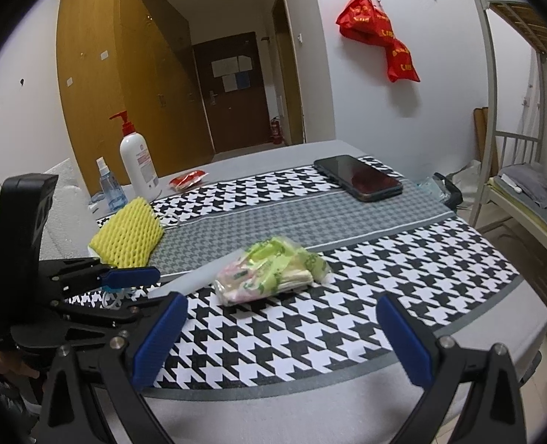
<question>How far does point [192, 272] lie from the point of view of this shot, in m? Round it.</question>
<answer>~0.2 metres</answer>
<question>Tell me how far into the scene point [419, 112] sits, measured from the camera. Answer in m. Round it.</question>
<answer>~1.2 metres</answer>
<question>Is it point [106, 150] or the small spray bottle located at [110, 185] that's closer to the camera?</question>
<answer>the small spray bottle located at [110, 185]</answer>
